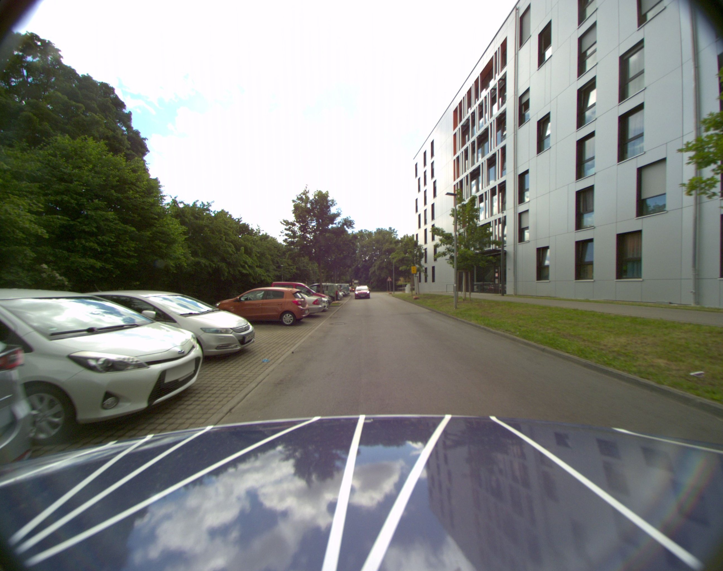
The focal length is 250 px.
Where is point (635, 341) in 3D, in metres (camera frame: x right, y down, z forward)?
(6.13, 1.21, 5.71)

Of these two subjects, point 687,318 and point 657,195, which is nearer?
point 687,318

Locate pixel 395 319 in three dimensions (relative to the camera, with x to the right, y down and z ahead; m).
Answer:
(1.58, 1.50, 12.15)

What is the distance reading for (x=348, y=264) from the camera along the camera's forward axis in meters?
44.4

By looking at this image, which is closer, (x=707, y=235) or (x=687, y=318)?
(x=687, y=318)

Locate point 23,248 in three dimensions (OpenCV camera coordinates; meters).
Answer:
(-11.54, -1.35, 8.62)

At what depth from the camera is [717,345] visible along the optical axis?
193 inches

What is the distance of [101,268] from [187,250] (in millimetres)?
5723

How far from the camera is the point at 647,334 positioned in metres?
6.04

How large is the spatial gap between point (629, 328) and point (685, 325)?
1.12 meters

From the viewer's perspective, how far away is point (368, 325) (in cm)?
1079

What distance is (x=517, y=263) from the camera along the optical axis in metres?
18.8

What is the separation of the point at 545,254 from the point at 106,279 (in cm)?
2452

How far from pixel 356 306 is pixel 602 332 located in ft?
51.8

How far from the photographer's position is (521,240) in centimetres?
1870

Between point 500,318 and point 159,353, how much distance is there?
33.9 feet

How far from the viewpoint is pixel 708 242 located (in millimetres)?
9154

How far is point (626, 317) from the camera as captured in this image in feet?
25.4

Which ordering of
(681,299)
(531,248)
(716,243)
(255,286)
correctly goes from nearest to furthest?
(716,243) < (681,299) < (531,248) < (255,286)

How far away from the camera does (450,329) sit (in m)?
9.32

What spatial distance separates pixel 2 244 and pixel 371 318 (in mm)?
13084

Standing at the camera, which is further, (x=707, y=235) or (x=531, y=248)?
(x=531, y=248)

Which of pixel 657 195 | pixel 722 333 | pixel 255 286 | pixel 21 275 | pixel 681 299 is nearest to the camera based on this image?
pixel 722 333
